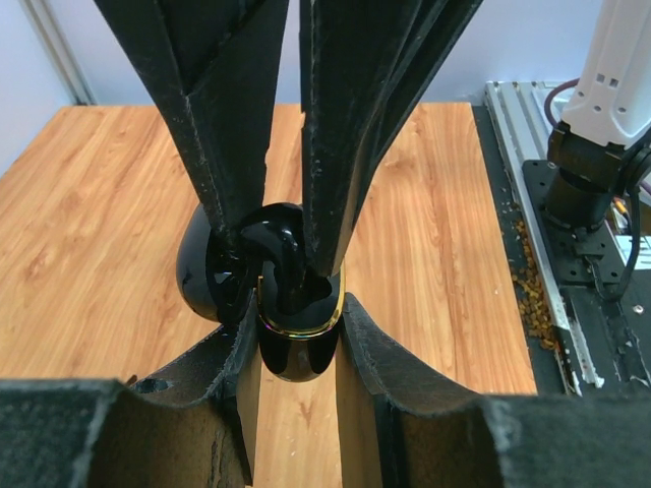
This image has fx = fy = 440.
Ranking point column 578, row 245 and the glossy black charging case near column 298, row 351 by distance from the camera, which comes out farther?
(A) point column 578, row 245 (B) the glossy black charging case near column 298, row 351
(A)
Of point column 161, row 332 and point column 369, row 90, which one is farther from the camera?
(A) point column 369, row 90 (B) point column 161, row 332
(B)
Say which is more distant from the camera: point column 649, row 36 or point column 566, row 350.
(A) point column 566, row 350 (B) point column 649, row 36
(A)
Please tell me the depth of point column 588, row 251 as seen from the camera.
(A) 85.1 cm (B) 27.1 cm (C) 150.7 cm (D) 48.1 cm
(D)
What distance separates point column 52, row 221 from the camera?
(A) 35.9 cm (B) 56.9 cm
(B)
